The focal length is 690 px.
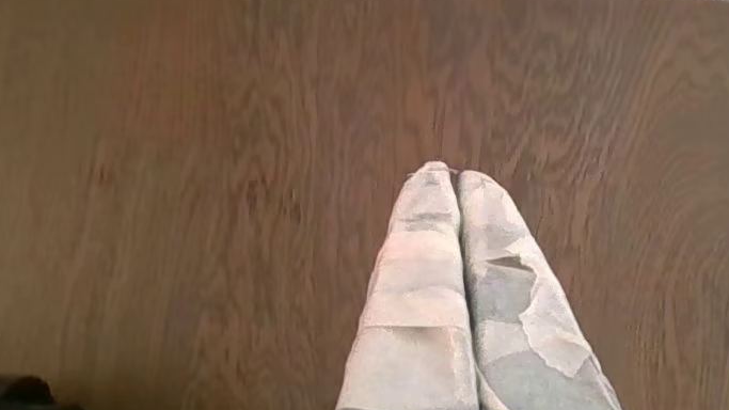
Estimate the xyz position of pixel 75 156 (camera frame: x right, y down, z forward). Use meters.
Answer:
(-0.282, -0.047, 0.684)

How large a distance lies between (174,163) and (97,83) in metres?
0.115

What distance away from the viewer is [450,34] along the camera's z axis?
2.289ft

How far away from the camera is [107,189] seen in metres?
0.678

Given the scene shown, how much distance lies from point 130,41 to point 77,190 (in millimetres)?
159

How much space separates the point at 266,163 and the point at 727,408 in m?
0.497

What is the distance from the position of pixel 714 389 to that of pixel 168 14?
2.126 ft

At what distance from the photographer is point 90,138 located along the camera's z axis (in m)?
0.687

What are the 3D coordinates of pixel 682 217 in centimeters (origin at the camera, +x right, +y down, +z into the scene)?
(31.2, 1.2, 66.1)

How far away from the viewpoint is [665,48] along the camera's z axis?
690 mm

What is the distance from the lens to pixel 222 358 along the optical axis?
646 mm

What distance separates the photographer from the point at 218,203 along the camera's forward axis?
0.673m

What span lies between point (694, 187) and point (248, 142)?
44.1 centimetres

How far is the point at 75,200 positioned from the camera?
676mm

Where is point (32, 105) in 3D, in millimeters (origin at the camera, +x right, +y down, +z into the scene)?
(-328, -99, 695)

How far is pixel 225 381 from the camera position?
64.2 cm

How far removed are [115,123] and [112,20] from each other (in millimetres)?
108

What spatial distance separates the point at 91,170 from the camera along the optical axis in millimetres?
681
